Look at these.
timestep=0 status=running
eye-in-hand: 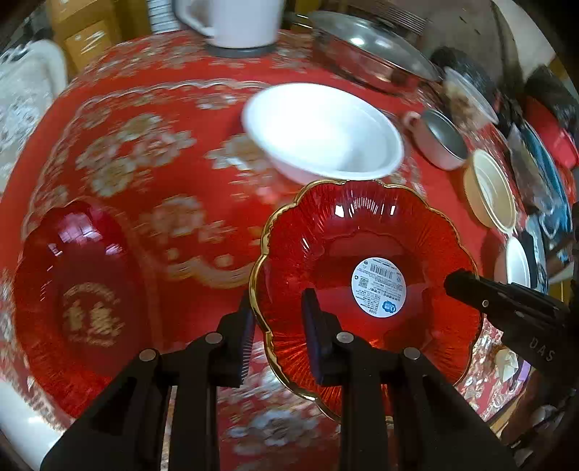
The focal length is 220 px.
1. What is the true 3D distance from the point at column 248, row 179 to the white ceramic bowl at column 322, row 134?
0.102m
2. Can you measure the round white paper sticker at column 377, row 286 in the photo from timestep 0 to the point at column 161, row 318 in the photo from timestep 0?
0.174m
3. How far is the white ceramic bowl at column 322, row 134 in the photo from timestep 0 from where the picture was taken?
0.233m
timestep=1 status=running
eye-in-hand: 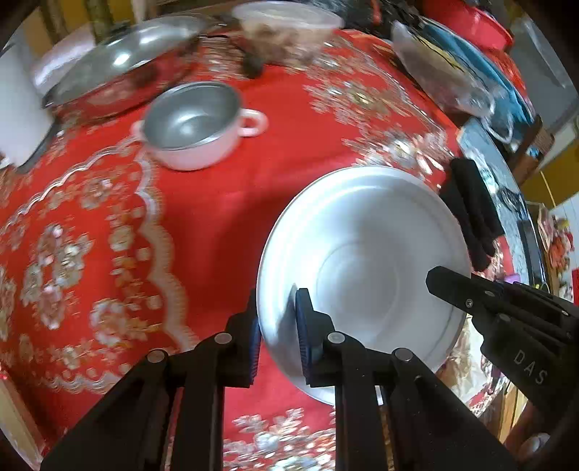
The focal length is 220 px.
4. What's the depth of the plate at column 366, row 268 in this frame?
0.143m
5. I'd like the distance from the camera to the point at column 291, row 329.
0.104m
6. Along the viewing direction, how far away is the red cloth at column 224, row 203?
0.197m
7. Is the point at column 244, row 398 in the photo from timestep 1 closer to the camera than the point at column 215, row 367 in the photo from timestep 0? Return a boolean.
False
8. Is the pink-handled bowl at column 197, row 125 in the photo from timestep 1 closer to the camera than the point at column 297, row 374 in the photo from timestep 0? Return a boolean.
False
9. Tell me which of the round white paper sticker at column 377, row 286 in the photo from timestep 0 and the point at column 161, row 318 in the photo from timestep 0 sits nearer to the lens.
The round white paper sticker at column 377, row 286 in the photo from timestep 0
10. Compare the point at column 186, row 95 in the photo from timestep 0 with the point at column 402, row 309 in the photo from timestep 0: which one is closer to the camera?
The point at column 402, row 309 in the photo from timestep 0
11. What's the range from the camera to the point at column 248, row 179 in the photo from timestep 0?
0.216m
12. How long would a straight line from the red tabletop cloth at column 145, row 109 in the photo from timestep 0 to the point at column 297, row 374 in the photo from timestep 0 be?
0.343m
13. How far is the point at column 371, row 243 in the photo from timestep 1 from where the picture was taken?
0.141m
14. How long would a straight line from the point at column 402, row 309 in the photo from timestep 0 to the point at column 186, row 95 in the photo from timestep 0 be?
0.347m
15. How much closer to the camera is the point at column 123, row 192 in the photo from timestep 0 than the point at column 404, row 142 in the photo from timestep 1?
0.052m
